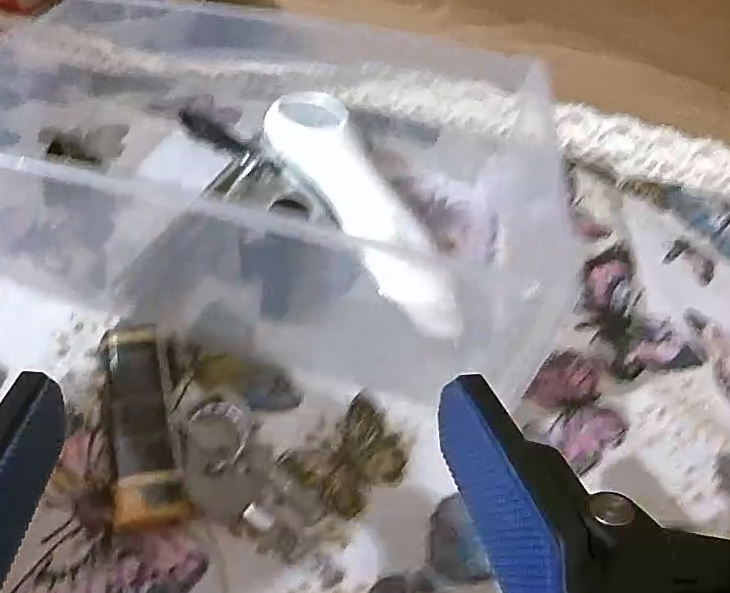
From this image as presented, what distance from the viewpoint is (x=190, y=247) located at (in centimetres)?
19.0

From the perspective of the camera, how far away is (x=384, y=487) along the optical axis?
20.1 centimetres

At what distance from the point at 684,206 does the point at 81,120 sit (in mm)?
363

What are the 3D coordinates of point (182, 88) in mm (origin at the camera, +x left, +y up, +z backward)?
(111, 128, -355)

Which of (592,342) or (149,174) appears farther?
(149,174)

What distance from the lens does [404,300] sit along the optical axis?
0.185 metres

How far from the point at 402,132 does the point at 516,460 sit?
0.275 m

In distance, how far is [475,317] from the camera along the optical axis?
184 millimetres

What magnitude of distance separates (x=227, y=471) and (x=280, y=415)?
0.029 meters

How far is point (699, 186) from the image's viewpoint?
1.131 ft

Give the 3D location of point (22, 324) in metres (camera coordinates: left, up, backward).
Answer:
(0.134, -0.014, -0.218)

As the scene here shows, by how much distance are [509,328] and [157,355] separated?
4.77 inches

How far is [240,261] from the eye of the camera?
0.190 metres

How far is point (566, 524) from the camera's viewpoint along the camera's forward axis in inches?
3.07

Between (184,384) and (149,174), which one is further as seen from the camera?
(149,174)

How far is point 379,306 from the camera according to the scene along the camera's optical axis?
0.626 ft

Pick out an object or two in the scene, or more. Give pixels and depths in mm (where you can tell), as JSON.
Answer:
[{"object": "clear plastic box", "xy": [505, 176]}, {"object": "metal padlock", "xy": [220, 457], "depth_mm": 198}, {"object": "butterfly cloth", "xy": [704, 367], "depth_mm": 254}]

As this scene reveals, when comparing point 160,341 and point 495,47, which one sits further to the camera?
point 495,47
